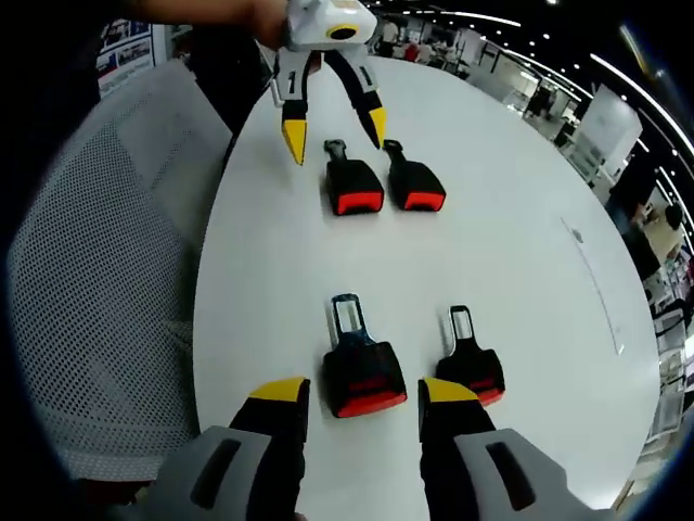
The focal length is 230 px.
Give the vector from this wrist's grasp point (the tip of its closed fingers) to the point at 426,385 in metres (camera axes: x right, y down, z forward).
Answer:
(0.029, -0.009, -0.034)

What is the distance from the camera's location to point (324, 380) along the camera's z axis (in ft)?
0.51

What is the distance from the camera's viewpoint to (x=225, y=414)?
0.424 ft

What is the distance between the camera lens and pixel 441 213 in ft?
0.84

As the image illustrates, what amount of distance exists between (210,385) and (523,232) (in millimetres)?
406

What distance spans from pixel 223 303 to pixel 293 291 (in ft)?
0.21

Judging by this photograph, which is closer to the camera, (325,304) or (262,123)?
(325,304)

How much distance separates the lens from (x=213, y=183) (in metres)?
0.26

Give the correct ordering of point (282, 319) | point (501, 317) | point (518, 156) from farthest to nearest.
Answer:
point (518, 156), point (501, 317), point (282, 319)

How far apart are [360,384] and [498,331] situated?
0.15 meters

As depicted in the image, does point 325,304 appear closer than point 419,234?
Yes

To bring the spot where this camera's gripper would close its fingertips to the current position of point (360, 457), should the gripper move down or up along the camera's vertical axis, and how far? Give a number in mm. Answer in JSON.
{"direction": "down", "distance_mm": 76}

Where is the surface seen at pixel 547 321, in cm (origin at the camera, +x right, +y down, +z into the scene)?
(23.2, 6.4, 19.8)

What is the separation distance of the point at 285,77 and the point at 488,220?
0.970ft

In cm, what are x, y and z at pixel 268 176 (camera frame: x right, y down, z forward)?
(-10.6, -11.5, 25.6)

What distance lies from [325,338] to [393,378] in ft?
0.20

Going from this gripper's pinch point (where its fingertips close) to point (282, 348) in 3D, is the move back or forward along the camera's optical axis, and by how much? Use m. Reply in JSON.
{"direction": "forward", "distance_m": 0.037}

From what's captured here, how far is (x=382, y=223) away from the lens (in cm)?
23.5

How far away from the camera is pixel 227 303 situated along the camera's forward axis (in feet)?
0.57

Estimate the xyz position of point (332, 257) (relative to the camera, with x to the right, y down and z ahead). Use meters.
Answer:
(-0.019, -0.010, 0.208)

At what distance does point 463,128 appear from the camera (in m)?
0.43

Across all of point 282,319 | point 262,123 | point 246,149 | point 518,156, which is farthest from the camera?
point 518,156

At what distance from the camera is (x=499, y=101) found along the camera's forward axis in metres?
0.92

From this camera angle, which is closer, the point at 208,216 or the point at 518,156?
the point at 208,216

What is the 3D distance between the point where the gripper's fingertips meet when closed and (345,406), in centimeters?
2.7

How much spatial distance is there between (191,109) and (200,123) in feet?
0.10

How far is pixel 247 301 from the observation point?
0.584 feet
